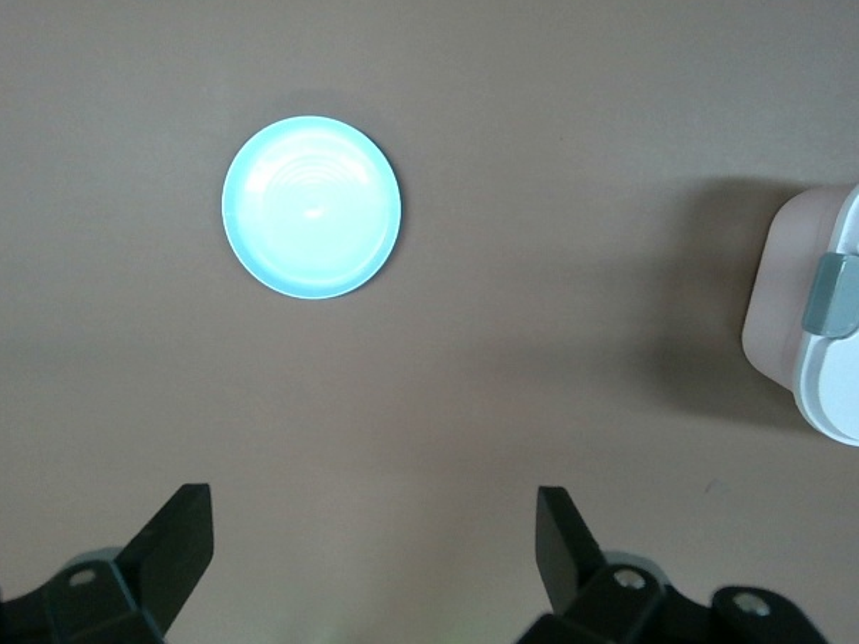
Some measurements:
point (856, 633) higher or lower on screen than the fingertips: lower
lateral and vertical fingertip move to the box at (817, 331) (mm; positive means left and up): -332, 21
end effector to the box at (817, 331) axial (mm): 270
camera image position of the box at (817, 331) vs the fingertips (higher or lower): higher
